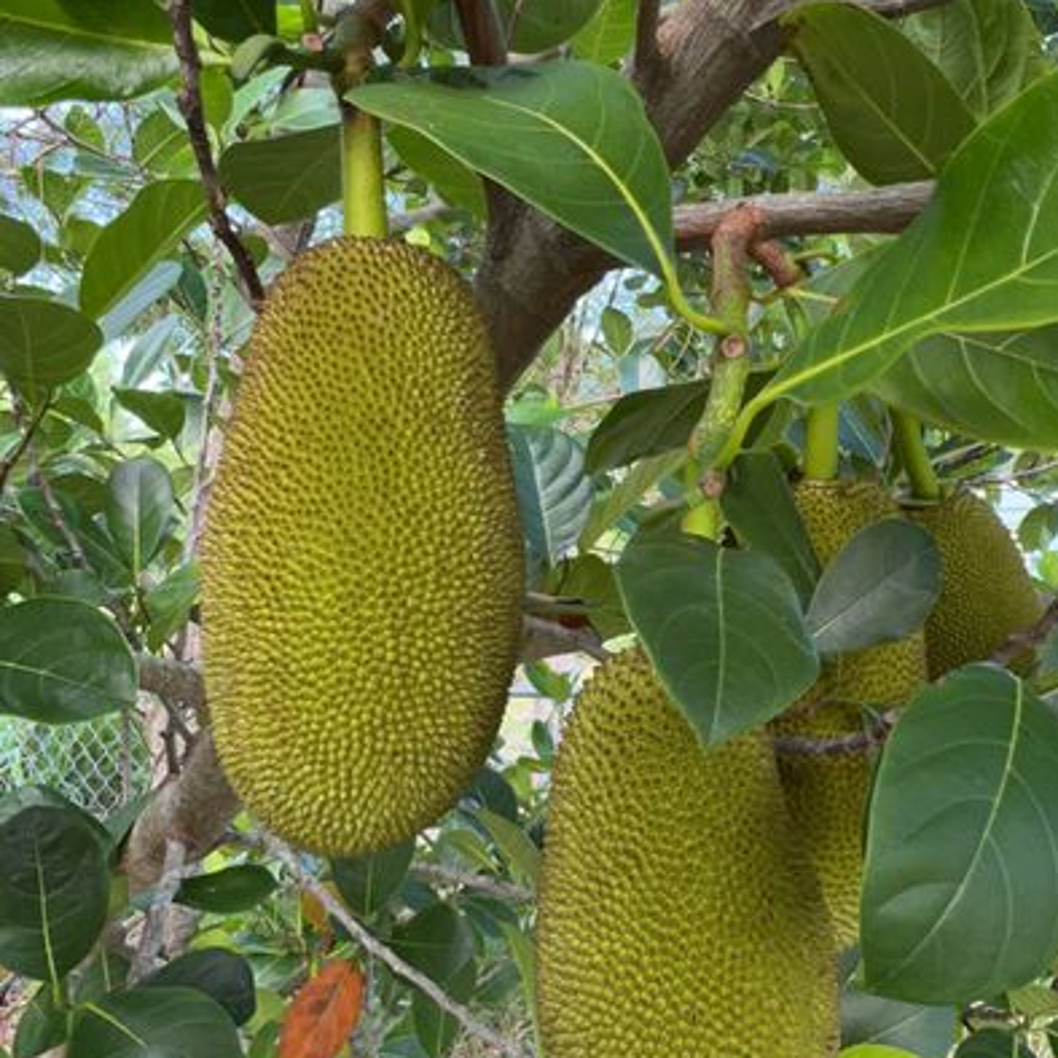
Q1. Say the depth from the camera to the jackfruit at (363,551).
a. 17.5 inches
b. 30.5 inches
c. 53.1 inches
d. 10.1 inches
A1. b

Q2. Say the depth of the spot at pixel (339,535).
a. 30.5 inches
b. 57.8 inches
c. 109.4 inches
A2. a

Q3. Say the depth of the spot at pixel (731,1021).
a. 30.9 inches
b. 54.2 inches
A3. a

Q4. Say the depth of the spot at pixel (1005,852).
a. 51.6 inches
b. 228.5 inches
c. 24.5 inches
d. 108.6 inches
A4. c

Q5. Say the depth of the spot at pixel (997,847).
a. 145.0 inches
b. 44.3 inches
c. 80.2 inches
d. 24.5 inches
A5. d

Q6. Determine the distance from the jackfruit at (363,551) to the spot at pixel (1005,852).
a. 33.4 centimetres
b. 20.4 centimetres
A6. a

